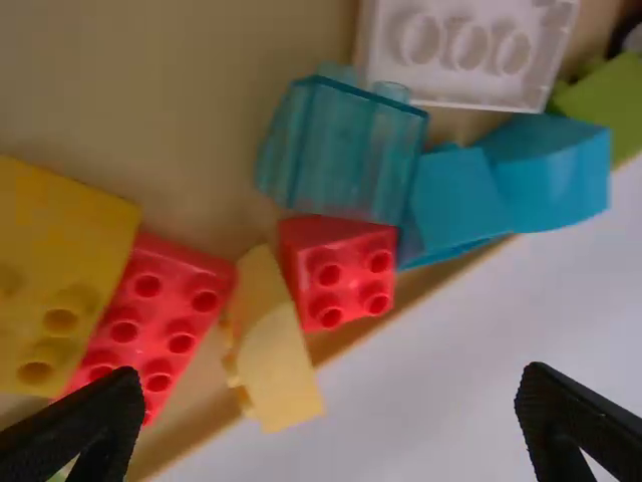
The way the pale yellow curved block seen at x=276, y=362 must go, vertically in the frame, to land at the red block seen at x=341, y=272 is up.
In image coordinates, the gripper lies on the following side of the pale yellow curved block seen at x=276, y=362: right.
